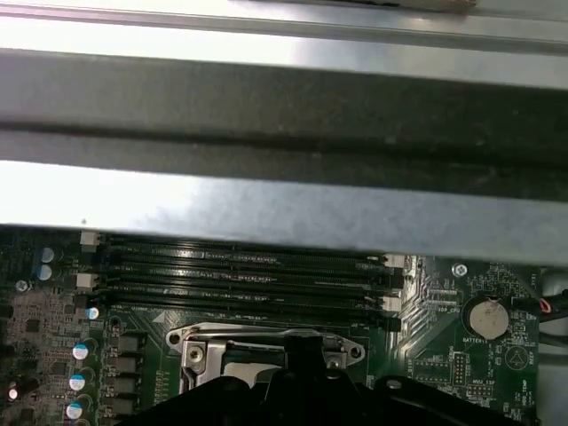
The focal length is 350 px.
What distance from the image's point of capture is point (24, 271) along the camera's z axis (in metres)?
0.18

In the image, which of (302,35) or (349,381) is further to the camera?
(302,35)

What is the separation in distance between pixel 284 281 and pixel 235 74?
0.15 m

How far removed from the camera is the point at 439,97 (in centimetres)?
3.6

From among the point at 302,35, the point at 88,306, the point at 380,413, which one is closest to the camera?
the point at 380,413

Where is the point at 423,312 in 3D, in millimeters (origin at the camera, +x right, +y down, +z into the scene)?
(74, 50, 183)

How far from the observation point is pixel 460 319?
0.18 meters

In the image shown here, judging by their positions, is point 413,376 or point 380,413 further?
point 413,376

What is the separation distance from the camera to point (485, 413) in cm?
9.0

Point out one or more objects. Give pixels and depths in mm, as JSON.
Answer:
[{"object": "grey case wall", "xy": [267, 214], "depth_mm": 37}]

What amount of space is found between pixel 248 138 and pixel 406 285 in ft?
0.55

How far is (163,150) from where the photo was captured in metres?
0.04

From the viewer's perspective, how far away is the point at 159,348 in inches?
7.12

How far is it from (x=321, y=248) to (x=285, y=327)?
0.503 ft

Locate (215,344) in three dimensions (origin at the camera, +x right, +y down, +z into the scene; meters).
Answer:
(-0.033, 0.064, 0.176)

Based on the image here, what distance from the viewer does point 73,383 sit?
0.17 metres

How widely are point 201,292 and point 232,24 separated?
0.530 ft

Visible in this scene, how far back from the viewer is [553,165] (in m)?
0.04
